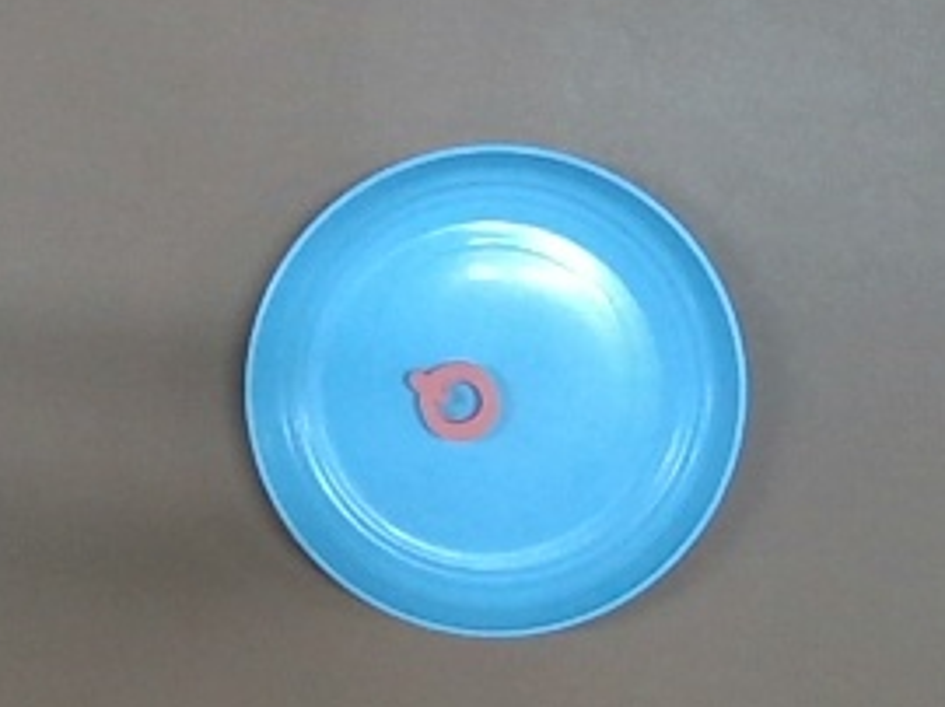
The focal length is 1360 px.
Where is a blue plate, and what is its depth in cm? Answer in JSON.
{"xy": [498, 386], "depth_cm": 55.6}
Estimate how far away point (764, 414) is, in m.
0.55
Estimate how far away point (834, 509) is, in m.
0.55
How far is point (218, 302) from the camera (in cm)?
57.2
